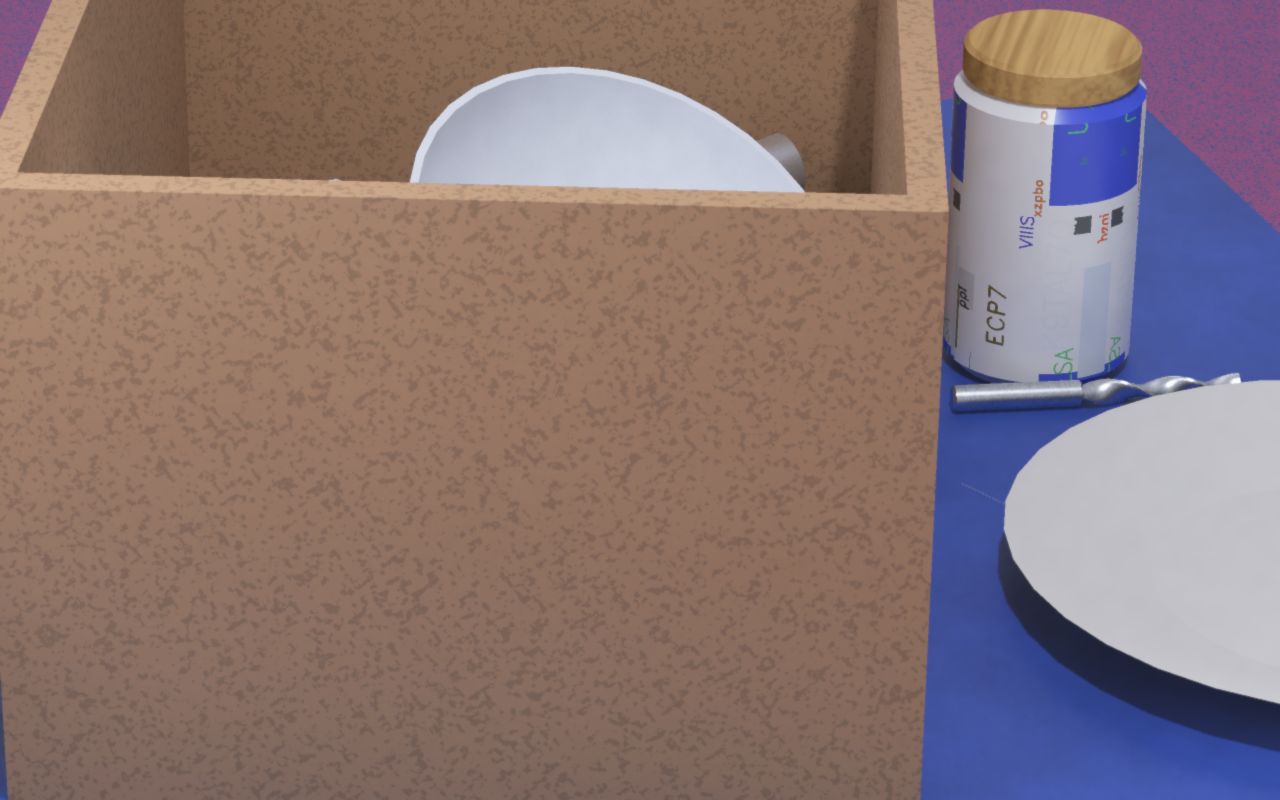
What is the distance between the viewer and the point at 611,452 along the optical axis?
1.35m

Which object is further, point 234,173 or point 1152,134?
point 1152,134

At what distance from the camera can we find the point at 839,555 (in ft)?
4.47

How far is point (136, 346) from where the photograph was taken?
4.396ft

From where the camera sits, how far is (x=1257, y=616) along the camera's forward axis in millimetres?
1529

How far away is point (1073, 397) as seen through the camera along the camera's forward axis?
168.2 cm

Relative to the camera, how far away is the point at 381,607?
1.38 m

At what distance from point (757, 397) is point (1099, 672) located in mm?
224

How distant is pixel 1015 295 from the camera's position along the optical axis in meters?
1.68

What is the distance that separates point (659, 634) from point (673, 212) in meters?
0.15

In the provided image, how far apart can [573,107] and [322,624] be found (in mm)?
300

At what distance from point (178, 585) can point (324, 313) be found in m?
0.11

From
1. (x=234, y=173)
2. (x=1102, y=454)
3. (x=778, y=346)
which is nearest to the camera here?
(x=778, y=346)

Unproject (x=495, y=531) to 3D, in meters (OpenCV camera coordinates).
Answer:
(-0.046, 0.042, 1.364)

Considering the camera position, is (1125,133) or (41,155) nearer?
(41,155)

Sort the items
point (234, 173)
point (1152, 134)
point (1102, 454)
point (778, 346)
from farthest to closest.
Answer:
1. point (1152, 134)
2. point (234, 173)
3. point (1102, 454)
4. point (778, 346)

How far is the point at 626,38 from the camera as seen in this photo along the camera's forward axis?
1704 mm

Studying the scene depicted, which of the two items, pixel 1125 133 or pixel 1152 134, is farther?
pixel 1152 134

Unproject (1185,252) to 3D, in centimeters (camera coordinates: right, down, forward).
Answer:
(23.2, -6.3, 182.2)

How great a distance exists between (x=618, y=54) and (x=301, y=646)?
40.1 cm

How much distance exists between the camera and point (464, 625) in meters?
1.38

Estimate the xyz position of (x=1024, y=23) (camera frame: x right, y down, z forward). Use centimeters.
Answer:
(15.1, -14.8, 168.4)

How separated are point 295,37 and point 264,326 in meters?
0.39
